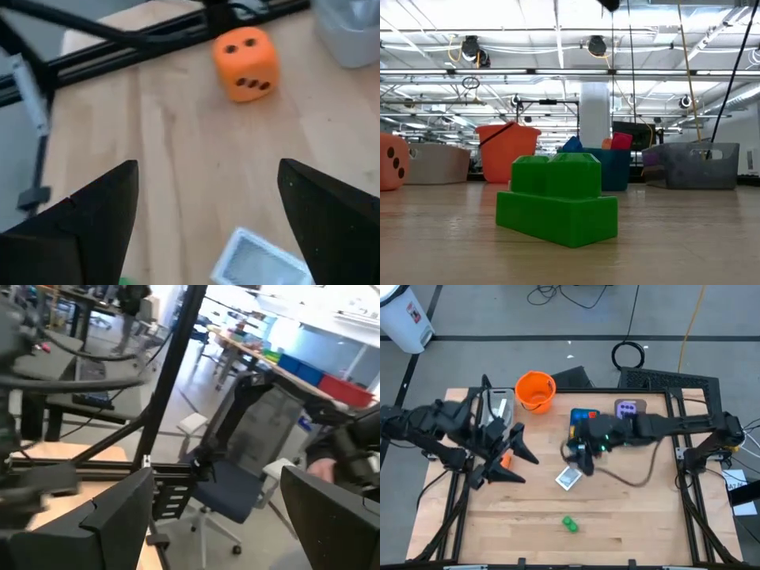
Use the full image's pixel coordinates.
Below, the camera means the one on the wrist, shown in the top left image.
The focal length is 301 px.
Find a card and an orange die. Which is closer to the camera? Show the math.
Card: pixel (258, 262), depth ≈ 32.8 cm
Orange die: pixel (246, 64), depth ≈ 40.4 cm
Compare the depths: 32.8 < 40.4
Answer: card
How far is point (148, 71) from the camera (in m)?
0.563
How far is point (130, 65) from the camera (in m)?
0.584
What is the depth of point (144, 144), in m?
0.476
